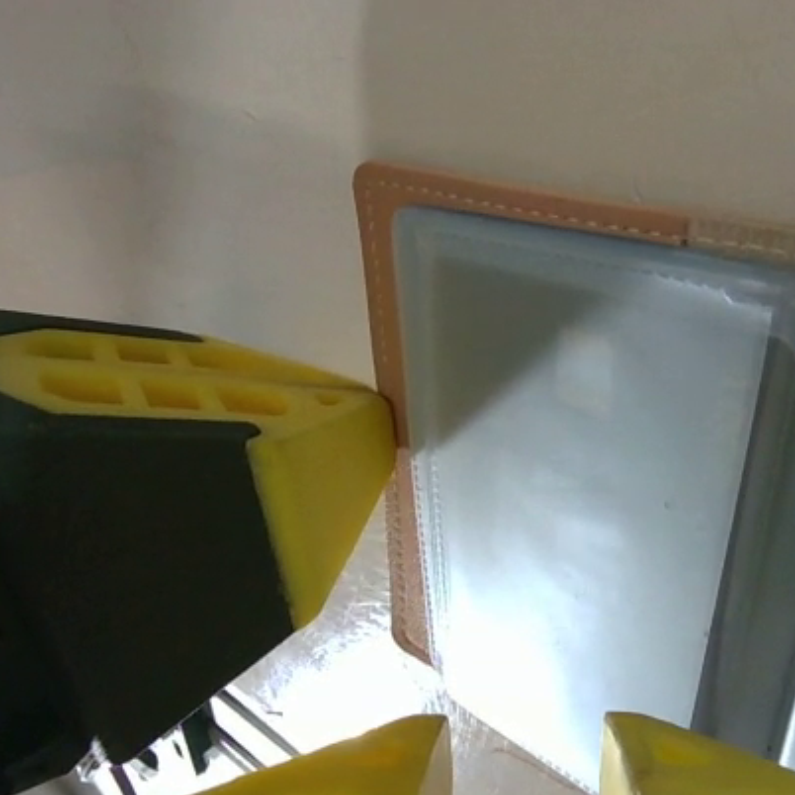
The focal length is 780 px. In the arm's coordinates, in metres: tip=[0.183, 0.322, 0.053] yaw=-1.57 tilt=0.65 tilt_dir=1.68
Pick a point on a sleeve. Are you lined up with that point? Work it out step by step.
Sleeve: pixel (582, 515)
Where the gripper would land if it went straight down: (650, 622)
Gap right in the image ≈ -0.013 m
Gap up in the image ≈ 0.014 m
Image right, in the arm's axes = (cos(yaw), sin(yaw)) = (cos(-1.57), sin(-1.57)) = (0.001, -1.000)
Image up, in the arm's axes = (-sin(yaw), cos(yaw)) = (1.000, 0.001)
Move = gap right × image right + gap up × image up = -0.013 × (0.001, -1.000) + 0.014 × (1.000, 0.001) = (0.014, 0.013) m
Target = tip + move = (0.183, 0.322) + (0.014, 0.013) = (0.197, 0.335) m
Distance to move = √(0.014² + 0.013²) = 0.019 m
Lined up (within 0.02 m)? 0.019 < 0.02, so yes
